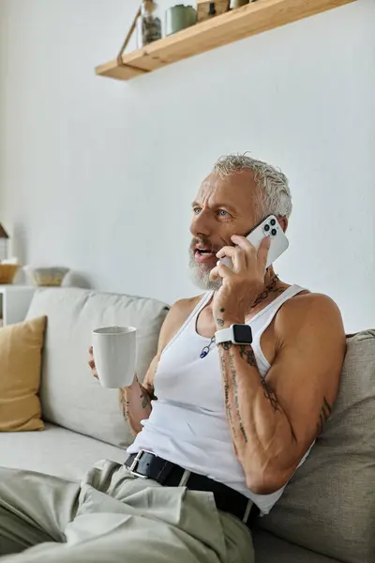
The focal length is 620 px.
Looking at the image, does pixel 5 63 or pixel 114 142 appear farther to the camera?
pixel 5 63

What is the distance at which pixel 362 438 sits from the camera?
1.25 metres

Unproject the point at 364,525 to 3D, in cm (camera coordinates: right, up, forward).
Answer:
(34, -47, 120)

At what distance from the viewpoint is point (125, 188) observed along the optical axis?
100 inches

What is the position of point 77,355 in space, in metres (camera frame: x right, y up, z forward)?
(-0.38, -0.25, 2.11)

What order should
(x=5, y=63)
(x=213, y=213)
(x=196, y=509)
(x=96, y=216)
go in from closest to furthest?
(x=196, y=509) → (x=213, y=213) → (x=96, y=216) → (x=5, y=63)

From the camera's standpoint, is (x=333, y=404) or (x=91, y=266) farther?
(x=91, y=266)

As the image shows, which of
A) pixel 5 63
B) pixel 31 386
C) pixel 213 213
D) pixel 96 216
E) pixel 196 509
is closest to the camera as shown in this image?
pixel 196 509

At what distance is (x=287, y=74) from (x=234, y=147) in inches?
11.6

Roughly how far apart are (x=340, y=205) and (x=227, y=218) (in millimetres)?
456

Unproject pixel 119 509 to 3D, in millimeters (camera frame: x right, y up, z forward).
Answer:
(-126, -423, 1146)

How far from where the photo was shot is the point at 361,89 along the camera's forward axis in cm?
169

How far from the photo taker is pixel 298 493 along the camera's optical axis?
129 cm

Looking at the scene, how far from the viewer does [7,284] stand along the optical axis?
9.56 feet

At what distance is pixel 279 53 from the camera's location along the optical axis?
1.90 meters

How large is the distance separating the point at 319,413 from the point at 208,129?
48.9 inches

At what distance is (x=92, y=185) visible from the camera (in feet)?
8.95

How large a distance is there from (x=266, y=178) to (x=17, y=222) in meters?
2.14

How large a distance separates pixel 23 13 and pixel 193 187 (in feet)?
5.45

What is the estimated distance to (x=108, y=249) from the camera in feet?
8.68

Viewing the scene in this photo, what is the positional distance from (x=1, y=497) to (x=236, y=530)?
48 centimetres

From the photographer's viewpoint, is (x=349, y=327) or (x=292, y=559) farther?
(x=349, y=327)

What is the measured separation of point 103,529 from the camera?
104 centimetres
